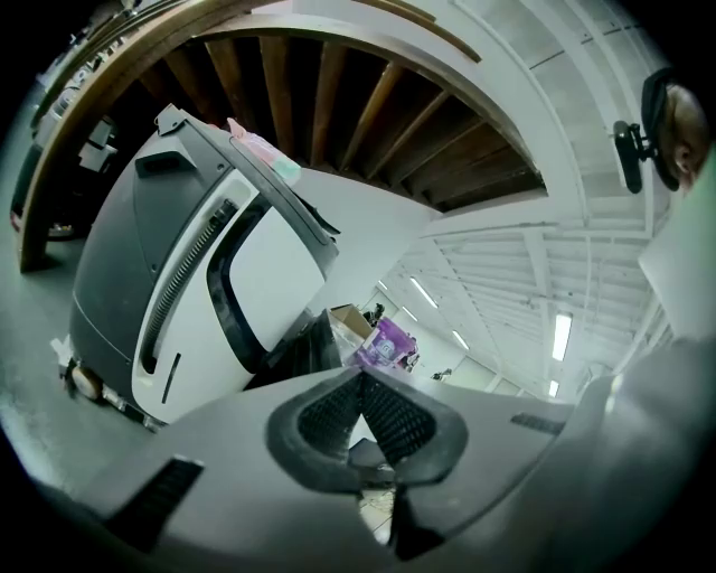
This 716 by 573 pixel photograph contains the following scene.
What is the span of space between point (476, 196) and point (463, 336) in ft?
15.75

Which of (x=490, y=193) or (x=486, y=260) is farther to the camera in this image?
(x=486, y=260)

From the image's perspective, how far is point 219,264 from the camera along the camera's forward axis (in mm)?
287

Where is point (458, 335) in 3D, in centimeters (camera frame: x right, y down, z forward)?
(331.4, 167.9, 503.8)

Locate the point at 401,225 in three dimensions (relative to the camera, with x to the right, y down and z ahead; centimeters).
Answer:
(47.4, -67.6, 181.2)

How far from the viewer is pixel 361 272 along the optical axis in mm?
1775

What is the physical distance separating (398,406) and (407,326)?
6.94 meters

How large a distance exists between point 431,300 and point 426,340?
2413 millimetres

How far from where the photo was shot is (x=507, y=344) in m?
3.08

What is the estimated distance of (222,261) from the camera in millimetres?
288

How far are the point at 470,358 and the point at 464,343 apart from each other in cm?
83.0

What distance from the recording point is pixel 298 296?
42.9 centimetres

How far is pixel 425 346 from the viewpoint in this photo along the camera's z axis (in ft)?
19.86

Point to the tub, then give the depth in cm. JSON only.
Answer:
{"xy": [385, 343], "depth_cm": 54.5}

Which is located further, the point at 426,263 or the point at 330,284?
the point at 426,263

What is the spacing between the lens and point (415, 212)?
6.009 ft

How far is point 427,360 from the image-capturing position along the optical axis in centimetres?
584.0
